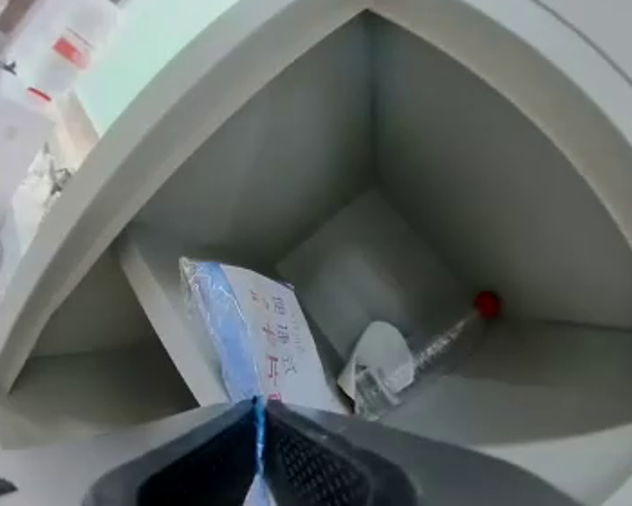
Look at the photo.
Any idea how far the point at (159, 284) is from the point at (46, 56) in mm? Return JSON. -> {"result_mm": 1173}
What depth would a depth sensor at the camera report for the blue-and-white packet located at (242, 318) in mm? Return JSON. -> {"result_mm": 115}
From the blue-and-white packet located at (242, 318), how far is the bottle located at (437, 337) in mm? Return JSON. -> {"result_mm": 326}
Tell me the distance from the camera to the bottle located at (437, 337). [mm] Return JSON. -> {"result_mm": 358}
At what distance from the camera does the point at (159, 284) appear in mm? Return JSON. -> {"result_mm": 157}
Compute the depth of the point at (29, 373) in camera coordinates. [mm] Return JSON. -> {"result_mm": 168}
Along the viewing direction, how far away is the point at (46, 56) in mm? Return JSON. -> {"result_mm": 558}
